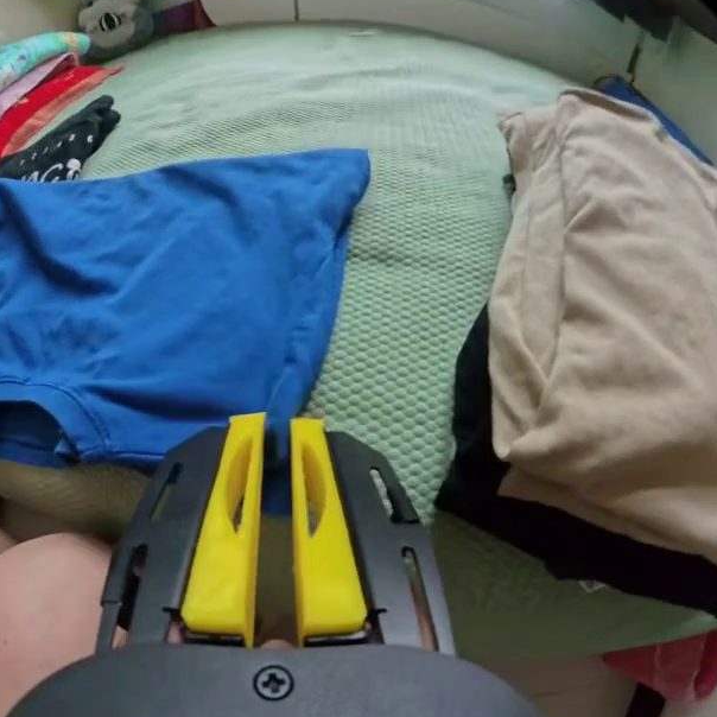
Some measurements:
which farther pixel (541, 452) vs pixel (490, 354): Pixel (490, 354)
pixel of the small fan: Not in the image
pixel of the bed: (426, 164)
